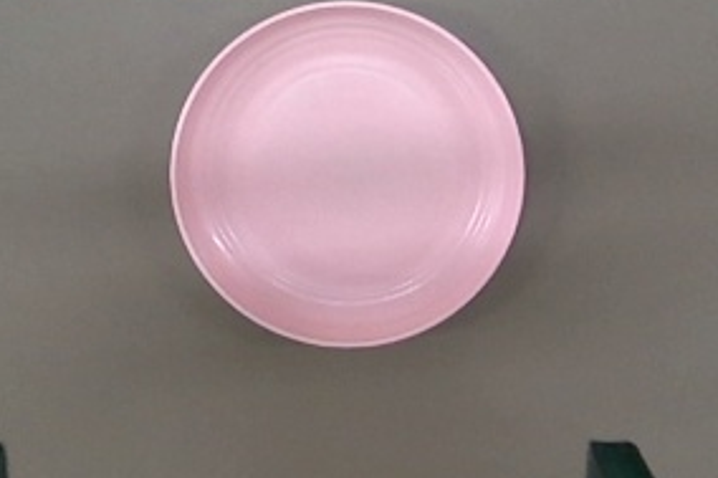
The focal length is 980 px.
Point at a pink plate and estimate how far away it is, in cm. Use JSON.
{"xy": [345, 173], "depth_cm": 57.1}
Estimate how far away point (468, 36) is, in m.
0.564
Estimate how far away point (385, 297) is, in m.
0.573
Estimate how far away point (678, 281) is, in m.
0.581
